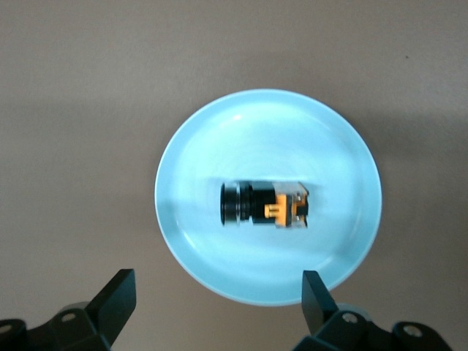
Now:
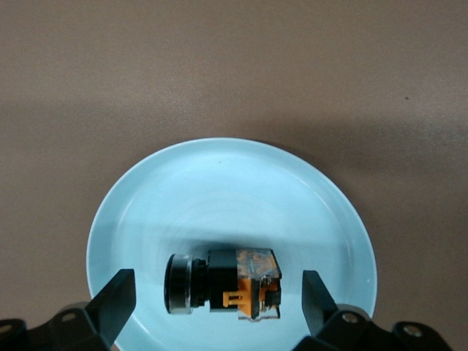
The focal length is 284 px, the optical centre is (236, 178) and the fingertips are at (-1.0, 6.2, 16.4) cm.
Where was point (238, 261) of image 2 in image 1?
[274, 186]
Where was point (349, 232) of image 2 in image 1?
[361, 166]
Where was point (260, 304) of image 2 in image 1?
[292, 215]
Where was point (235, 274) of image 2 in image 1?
[273, 192]
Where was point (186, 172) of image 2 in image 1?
[229, 122]
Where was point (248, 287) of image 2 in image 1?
[284, 201]
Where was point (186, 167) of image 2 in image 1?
[229, 117]
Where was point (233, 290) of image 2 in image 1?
[273, 203]
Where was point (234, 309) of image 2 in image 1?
[272, 222]
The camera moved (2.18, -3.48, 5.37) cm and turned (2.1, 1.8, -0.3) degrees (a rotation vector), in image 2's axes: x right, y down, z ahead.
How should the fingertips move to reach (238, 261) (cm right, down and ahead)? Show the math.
In image 1: (274, 186)
Lens distortion: small
Corrected for the turn = (274, 186) rotated by (-2.1, -1.8, 0.3) degrees = (265, 197)
Disparity in y = 197 - 261 = -64 px
Pixels from centre = 197 - 178 = 19 px
Depth = (focal length * move down - pixels from centre * move ahead) / disparity = (284 * (-3.48) - 19 * 5.37) / (-64) = (-988.32 - 102.03) / (-64) = -1090.35 / (-64) = 17.0 cm
Right of the camera = (x - centre x) * depth / focal length = (238 - 236) * 17.0 / 284 = 0.1 cm
Down from the camera = (y - centre y) * depth / focal length = (261 - 178) * 17.0 / 284 = 5.0 cm
From the fingertips = (right, down, depth) - fingertips = (0.1, 5.0, 17.0) - (-1.0, 6.2, 16.4) = (1.1, -1.2, 0.6) cm
Would the fingertips close on that exact spot? maybe
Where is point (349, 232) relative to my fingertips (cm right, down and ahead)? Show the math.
In image 1: (361, 166)
Lens distortion: small
Corrected for the turn = (361, 166) rotated by (-2.1, -1.8, 0.3) degrees = (350, 177)
Disparity in y = 177 - 232 = -55 px
Pixels from centre = 177 - 178 = -1 px
Depth = (focal length * move down - pixels from centre * move ahead) / disparity = (284 * (-3.48) - (-1) * 5.37) / (-55) = (-988.32 - (-5.37)) / (-55) = -982.95 / (-55) = 17.9 cm
Right of the camera = (x - centre x) * depth / focal length = (349 - 236) * 17.9 / 284 = 7.1 cm
Down from the camera = (y - centre y) * depth / focal length = (232 - 178) * 17.9 / 284 = 3.4 cm
From the fingertips = (right, down, depth) - fingertips = (7.1, 3.4, 17.9) - (-1.0, 6.2, 16.4) = (8.1, -2.8, 1.5) cm
Would the fingertips close on that exact spot? no
